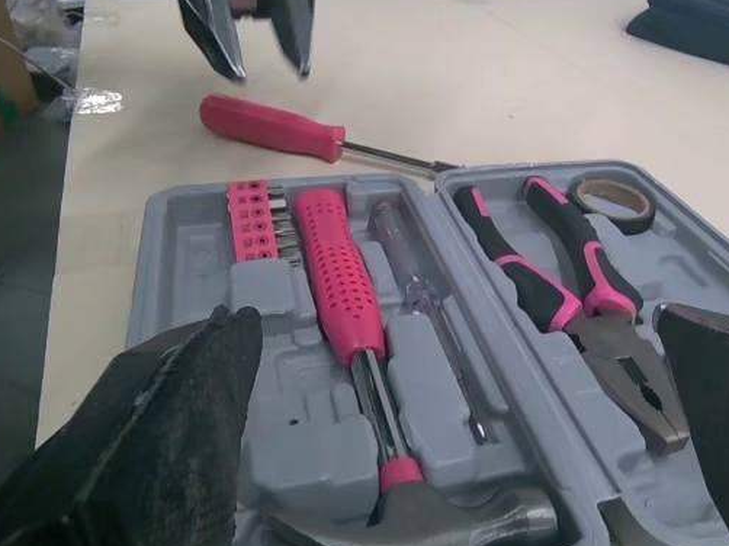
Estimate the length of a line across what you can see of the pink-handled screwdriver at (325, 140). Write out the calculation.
Physical span ≈ 2.0 cm
Edge pixels: (321, 158), (330, 124)
Apparent span = sqrt((330 - 321)^2 + (158 - 124)^2) = 35 px
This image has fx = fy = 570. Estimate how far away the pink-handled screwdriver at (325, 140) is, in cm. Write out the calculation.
Depth = focal length * physical span / apparent span = 570 * 2.0 / 35 = 32.6 cm
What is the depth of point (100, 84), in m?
0.383
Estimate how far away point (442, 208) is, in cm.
25.7
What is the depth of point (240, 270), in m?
0.206
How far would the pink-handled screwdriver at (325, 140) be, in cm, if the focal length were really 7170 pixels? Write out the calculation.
Depth = focal length * physical span / apparent span = 7170 * 2.0 / 35 = 409.7 cm
